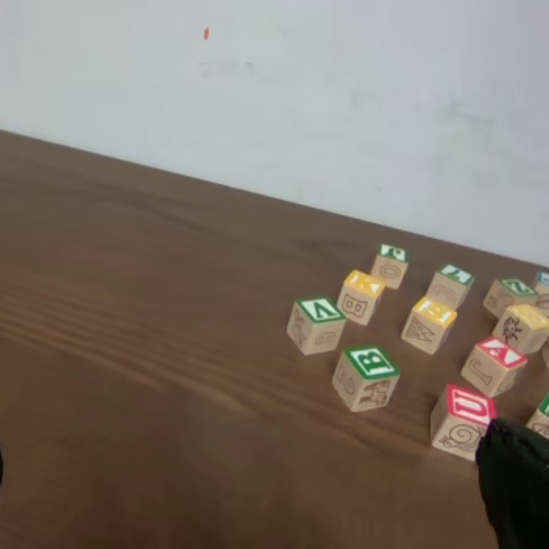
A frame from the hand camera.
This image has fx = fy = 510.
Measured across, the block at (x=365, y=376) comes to 5 cm.
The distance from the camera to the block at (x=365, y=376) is 33 cm.
